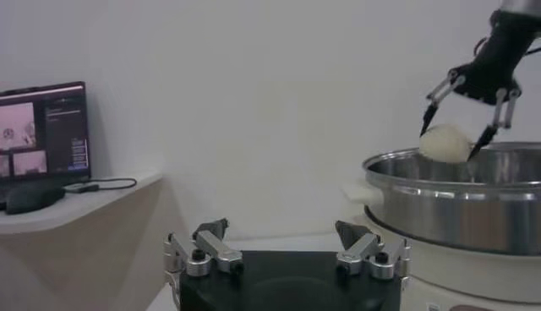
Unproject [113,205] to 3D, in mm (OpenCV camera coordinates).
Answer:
(-429, 133, 750)

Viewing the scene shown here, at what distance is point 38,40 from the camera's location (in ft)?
2.318

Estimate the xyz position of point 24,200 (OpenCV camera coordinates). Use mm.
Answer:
(-407, 72, 454)

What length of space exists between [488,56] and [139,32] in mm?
718

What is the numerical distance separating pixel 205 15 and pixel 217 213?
498mm

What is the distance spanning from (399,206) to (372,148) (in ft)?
1.211

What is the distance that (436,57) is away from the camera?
65.0 cm

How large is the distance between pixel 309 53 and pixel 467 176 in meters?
0.421

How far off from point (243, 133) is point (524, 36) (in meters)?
0.537

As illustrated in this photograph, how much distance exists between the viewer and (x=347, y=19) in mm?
653

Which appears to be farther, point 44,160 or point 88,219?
point 88,219

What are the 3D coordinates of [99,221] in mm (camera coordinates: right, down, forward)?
(-477, 180, 763)

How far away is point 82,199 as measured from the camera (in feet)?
1.626

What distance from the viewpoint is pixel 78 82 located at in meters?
0.689

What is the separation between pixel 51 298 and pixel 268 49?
946 millimetres

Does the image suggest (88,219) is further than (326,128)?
Yes

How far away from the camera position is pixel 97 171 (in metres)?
0.741

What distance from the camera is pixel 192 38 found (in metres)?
0.681

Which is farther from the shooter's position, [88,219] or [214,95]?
[88,219]

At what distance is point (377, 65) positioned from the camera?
0.663m

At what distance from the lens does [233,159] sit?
71.6 cm
